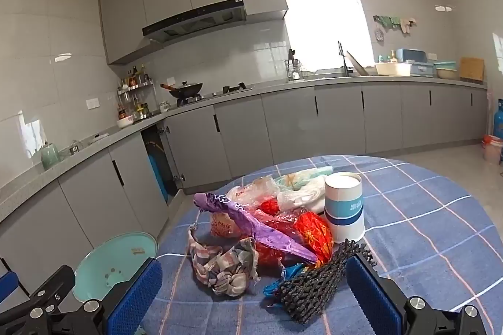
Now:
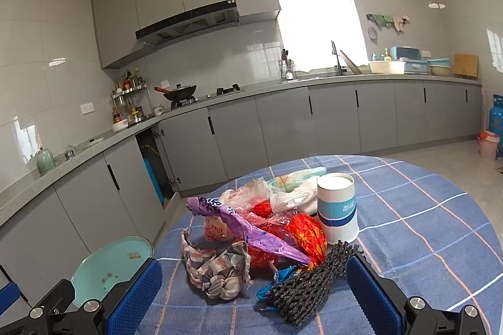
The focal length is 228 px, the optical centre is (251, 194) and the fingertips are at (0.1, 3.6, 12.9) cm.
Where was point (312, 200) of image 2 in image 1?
[319, 199]
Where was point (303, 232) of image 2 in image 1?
[310, 230]
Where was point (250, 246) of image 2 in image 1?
[258, 242]
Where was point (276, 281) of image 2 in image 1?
[283, 278]
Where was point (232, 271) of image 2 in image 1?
[239, 267]
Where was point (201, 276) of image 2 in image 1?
[208, 273]
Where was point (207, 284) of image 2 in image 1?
[214, 280]
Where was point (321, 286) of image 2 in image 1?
[329, 284]
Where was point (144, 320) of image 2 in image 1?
[148, 316]
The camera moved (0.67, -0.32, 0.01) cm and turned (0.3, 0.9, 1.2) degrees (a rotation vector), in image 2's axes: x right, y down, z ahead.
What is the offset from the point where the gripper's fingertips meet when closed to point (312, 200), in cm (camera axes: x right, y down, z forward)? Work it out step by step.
Same point in image 1: (319, 199)
Lens distortion: small
Without the rotation = (319, 199) rotated by (-0.3, -0.9, -1.2) degrees = (315, 199)
Shift in x = 315 - 312 = 3 px, too small to triangulate
Estimated depth ≈ 36.6 cm
Right of the camera ≈ 10.0 cm
Down from the camera ≈ 1.0 cm
From the fingertips = (right, down, depth) - fingertips = (10.0, 1.0, 36.6) - (0.1, 3.6, 12.9) = (9.9, -2.6, 23.7) cm
If I closed now, would that point be between the fingertips? no
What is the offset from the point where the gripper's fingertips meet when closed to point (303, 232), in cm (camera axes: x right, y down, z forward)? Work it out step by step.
Same point in image 1: (310, 230)
Lens distortion: small
Without the rotation = (310, 230) rotated by (-0.3, -0.9, -1.2) degrees = (307, 230)
Shift in x = 307 - 303 = 4 px, too small to triangulate
Estimated depth ≈ 28.2 cm
Right of the camera ≈ 6.6 cm
Down from the camera ≈ 4.9 cm
From the fingertips = (right, down, depth) - fingertips = (6.6, 4.9, 28.2) - (0.1, 3.6, 12.9) = (6.5, 1.3, 15.3) cm
If I closed now, would that point be between the fingertips? no
